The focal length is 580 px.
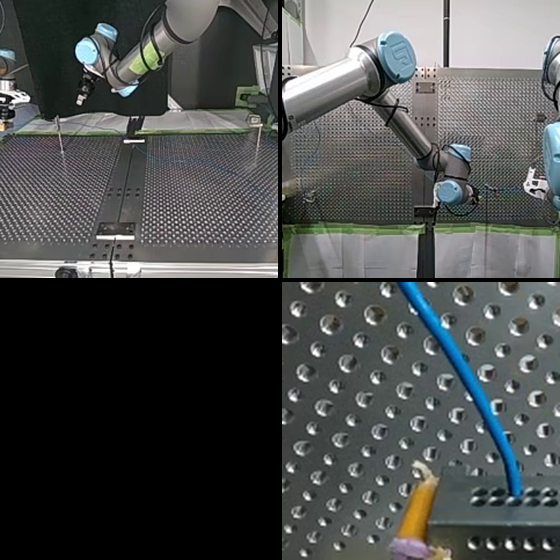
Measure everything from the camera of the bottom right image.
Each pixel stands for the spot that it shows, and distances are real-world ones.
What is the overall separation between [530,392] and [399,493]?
94 mm

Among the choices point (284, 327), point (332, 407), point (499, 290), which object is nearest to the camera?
point (499, 290)

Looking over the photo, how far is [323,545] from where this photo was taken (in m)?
0.35

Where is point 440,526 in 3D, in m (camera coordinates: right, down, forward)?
(0.004, 0.021, 0.114)

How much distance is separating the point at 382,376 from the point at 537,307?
0.267ft

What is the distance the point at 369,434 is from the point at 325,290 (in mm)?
76

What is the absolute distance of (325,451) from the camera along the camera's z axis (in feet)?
1.01

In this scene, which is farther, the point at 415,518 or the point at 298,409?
the point at 298,409

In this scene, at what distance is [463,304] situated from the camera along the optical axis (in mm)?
253

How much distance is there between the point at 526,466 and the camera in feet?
0.99

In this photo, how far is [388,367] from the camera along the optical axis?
0.901ft

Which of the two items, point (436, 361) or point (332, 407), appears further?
point (332, 407)

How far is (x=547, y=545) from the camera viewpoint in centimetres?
11.2

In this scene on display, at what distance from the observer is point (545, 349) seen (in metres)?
0.26

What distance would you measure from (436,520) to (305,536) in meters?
0.24

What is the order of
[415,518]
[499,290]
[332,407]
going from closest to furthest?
1. [415,518]
2. [499,290]
3. [332,407]

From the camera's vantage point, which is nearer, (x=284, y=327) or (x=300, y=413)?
(x=284, y=327)

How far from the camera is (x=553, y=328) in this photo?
0.837 ft

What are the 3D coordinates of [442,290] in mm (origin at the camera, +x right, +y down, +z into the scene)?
(9, -56, 250)

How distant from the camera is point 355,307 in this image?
10.21 inches

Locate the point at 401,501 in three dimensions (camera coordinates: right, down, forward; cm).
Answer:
(-1.0, 4.4, 32.3)

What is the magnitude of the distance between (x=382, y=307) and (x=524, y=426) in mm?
90

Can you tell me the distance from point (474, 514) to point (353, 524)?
23.0cm
